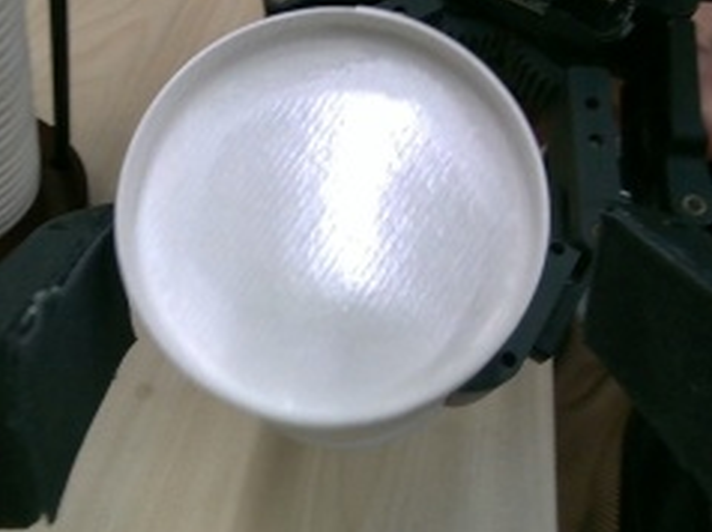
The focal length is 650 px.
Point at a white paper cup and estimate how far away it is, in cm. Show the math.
Pixel: (333, 192)
Endpoints: (216, 392), (450, 41)
Span in pixels = √((450 - 216)² + (392 - 41)²) = 422 px
True span ≈ 5.5 cm
Distance from the camera = focal length · true span / span in pixels = 650 · 5.5 / 422 = 8.5 cm
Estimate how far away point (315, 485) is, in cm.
21.5
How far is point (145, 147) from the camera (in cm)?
9.1
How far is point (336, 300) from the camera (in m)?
0.086
